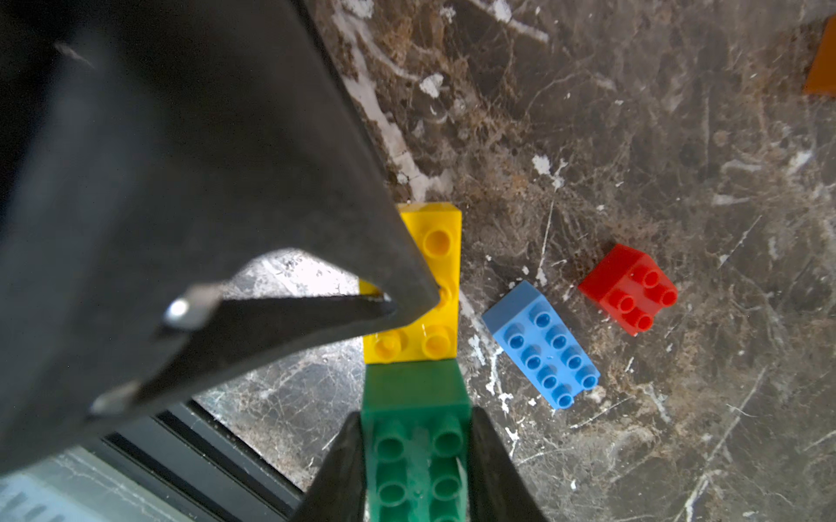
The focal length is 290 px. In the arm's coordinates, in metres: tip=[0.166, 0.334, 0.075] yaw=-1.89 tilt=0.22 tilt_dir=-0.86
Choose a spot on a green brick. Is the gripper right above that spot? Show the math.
Green brick: pixel (416, 451)
Spot straight below the gripper: (418, 427)
Offset right in the image ~ -0.002 m
Offset up in the image ~ 0.002 m
Image right, in the arm's axes = (cos(yaw), sin(yaw)) = (cos(-1.89), sin(-1.89)) = (-0.314, -0.949)
Image up, in the arm's axes = (-sin(yaw), cos(yaw)) = (0.949, -0.314)
Move = offset right * image right + offset up * image up = -0.002 * (-0.314, -0.949) + 0.002 * (0.949, -0.314) = (0.003, 0.001) m
Target = tip + move = (0.166, 0.334) + (0.003, 0.001) = (0.169, 0.335) m
Distance to move = sqrt(0.003**2 + 0.001**2) = 0.003 m
Lined up (within 0.02 m)? 0.003 < 0.02, so yes
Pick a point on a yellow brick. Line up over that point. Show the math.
Yellow brick: pixel (441, 244)
Spot straight below the gripper: (418, 427)
Offset right in the image ~ 0.007 m
Offset up in the image ~ 0.056 m
Image right, in the arm's axes = (cos(yaw), sin(yaw)) = (cos(-1.89), sin(-1.89)) = (-0.314, -0.949)
Image up, in the arm's axes = (-sin(yaw), cos(yaw)) = (0.949, -0.314)
Move = offset right * image right + offset up * image up = 0.007 * (-0.314, -0.949) + 0.056 * (0.949, -0.314) = (0.051, -0.024) m
Target = tip + move = (0.166, 0.334) + (0.051, -0.024) = (0.217, 0.310) m
Distance to move = sqrt(0.051**2 + (-0.024)**2) = 0.056 m
Lined up before the move (within 0.02 m)? 0.056 >= 0.02, so no
